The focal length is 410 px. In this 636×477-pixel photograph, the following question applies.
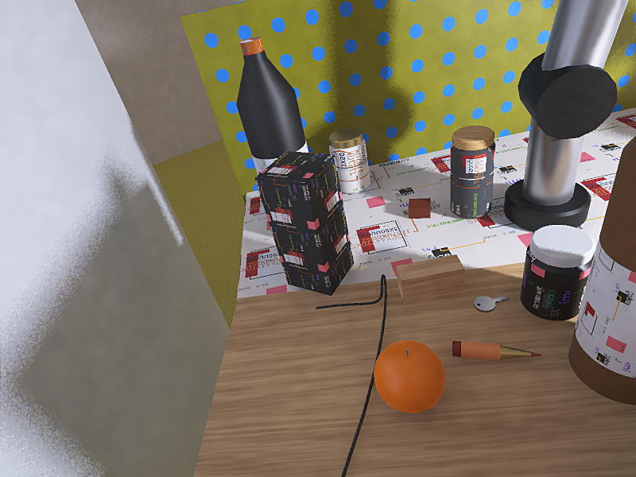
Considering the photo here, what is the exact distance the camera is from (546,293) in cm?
44.8

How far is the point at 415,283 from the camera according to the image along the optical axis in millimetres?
518

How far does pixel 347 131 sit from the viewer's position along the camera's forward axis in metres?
0.754

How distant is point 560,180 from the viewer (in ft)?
1.851

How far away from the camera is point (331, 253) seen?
21.74 inches

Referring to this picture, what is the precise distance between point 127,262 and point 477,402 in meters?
0.539

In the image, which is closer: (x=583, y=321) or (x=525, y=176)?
(x=583, y=321)

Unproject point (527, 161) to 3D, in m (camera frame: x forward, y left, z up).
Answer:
(0.586, -0.300, 0.110)

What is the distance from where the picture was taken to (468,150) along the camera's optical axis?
58.7 centimetres

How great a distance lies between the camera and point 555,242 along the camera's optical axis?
434 mm

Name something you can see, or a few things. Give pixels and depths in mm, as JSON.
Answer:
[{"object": "key", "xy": [487, 303], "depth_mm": 506}, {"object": "box", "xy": [308, 219], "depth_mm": 501}, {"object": "jar", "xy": [471, 171], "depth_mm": 600}, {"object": "block", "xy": [431, 278], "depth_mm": 516}]

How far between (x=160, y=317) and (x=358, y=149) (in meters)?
0.464

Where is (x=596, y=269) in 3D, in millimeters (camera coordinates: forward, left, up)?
(349, -238, -26)

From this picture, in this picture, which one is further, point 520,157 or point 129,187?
point 520,157

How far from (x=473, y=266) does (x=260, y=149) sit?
34.8 centimetres

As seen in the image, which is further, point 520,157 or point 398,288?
point 520,157

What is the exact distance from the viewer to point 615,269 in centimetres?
32.4

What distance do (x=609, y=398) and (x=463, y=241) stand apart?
276 millimetres
